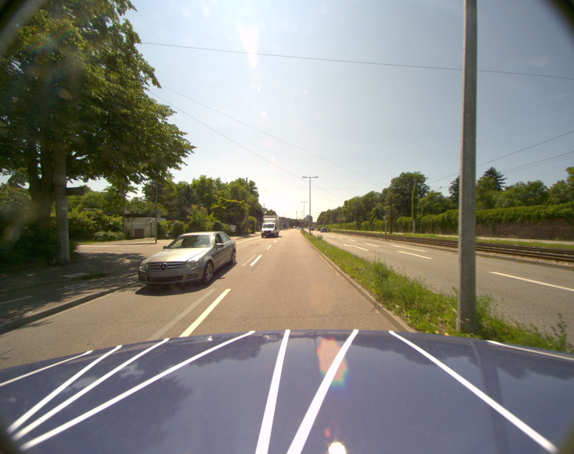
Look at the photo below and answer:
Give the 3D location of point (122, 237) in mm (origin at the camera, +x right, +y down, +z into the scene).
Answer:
(-20218, 945, 24607)

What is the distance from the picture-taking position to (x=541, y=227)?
19.0 metres

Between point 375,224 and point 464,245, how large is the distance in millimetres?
58638

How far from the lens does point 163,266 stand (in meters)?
5.13

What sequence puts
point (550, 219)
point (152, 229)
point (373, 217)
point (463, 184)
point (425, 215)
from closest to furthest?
point (463, 184) → point (550, 219) → point (152, 229) → point (425, 215) → point (373, 217)

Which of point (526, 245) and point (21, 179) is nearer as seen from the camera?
point (21, 179)

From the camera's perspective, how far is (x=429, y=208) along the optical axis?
3855 centimetres

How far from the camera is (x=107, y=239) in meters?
22.7

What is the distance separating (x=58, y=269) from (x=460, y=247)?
12.5 meters

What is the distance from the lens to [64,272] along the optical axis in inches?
302

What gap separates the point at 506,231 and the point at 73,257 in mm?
36606

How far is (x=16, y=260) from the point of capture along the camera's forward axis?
7182 mm

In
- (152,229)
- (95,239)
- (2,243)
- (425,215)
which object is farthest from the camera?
(425,215)

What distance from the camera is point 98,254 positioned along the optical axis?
42.8 feet

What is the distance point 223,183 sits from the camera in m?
79.2

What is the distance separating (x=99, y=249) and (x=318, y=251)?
17.7 meters

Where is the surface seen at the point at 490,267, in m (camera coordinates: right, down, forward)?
(8.46, 1.59, 8.43)

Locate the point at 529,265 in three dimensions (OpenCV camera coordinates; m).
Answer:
(10.17, 1.54, 8.48)

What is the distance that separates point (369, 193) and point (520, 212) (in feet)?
180

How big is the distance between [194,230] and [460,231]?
2802 cm

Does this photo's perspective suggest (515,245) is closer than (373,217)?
Yes

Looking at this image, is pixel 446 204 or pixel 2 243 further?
pixel 446 204

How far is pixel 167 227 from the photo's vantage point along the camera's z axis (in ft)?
89.1
